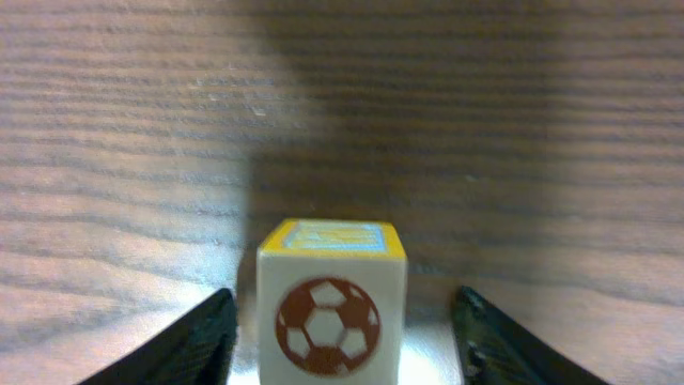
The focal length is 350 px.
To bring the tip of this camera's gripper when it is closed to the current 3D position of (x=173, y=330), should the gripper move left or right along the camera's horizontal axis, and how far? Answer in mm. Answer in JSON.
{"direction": "left", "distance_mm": 33}

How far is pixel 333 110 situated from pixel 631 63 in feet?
0.251

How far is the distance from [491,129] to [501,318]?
0.154 feet

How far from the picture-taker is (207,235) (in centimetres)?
10.0

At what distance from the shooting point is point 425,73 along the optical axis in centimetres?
9.1

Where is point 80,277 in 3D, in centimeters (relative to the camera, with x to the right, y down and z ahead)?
(-7.8, 2.6, 10.4)

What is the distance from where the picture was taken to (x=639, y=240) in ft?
0.304

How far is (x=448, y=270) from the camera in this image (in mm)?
97

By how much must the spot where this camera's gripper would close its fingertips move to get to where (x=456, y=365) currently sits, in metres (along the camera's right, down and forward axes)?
(0.035, 0.016, 0.006)

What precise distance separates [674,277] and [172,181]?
14.1 centimetres

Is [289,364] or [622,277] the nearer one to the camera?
[289,364]

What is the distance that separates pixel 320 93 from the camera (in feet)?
0.305

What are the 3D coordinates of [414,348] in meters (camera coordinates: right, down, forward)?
(0.022, 0.046, 0.100)

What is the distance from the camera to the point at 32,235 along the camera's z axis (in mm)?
103

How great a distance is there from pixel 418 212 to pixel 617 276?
0.057m

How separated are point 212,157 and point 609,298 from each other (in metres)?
0.117

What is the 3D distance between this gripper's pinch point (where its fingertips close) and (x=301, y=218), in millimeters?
29

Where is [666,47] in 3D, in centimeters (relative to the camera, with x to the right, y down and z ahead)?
(8.2, -3.6, 8.6)

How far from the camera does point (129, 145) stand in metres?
0.098

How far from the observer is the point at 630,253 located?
93 mm

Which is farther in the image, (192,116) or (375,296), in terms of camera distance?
(192,116)

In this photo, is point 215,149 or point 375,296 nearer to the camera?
point 375,296

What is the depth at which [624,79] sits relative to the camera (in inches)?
3.46

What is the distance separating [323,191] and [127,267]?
2.49 inches
